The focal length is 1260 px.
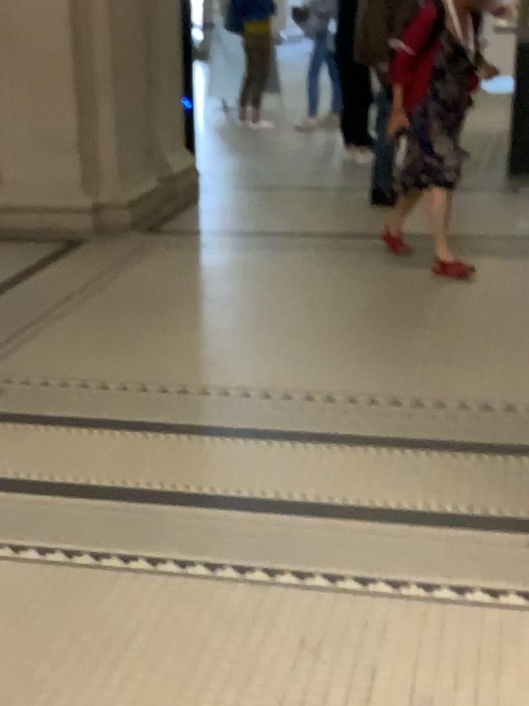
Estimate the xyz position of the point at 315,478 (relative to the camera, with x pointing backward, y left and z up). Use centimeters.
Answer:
(-390, -16, -39)

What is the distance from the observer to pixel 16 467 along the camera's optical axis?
3982 millimetres

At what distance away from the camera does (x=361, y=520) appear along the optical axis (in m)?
3.59

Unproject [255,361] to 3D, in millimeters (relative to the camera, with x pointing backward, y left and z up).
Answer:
(-4925, 32, -36)

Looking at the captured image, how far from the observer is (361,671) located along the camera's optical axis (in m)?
2.77

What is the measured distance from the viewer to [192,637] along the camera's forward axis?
2919mm

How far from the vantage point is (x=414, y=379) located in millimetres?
4700

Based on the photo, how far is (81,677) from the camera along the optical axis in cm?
273

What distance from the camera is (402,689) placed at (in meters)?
2.69

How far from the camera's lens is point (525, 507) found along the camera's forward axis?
3661mm

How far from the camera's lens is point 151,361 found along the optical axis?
4.95 meters
